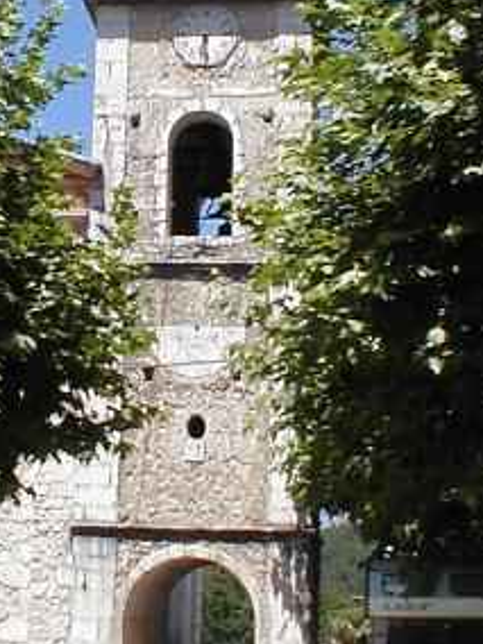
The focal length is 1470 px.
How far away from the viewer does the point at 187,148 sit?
2355 centimetres

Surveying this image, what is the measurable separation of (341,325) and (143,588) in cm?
1236

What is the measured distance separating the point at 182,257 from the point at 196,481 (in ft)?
11.1

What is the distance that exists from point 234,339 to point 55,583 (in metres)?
4.45

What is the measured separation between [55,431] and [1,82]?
3.39 metres

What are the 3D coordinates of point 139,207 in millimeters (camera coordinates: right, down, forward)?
(-1573, -1766, 22625)

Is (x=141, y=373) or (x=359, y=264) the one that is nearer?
(x=359, y=264)

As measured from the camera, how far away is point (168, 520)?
847 inches

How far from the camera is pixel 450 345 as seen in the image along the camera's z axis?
9.58m

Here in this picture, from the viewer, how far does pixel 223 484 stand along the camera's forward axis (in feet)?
70.8

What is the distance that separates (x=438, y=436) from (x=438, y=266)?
1.15 m

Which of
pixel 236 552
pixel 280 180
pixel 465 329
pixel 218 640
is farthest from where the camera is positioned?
pixel 218 640

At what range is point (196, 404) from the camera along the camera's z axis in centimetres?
2187

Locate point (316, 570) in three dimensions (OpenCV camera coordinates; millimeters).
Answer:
(1071, 3566, 21369)

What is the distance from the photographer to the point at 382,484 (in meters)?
10.9

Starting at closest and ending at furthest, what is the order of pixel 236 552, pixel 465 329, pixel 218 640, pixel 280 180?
pixel 465 329
pixel 280 180
pixel 236 552
pixel 218 640

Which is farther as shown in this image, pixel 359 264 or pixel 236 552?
pixel 236 552

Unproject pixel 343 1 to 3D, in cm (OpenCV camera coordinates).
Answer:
(77, -242, 1108)

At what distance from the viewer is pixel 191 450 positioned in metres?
21.7

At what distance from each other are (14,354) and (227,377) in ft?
29.2

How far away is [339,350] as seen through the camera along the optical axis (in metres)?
10.4

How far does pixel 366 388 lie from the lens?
10627 mm

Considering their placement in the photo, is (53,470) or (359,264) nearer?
(359,264)
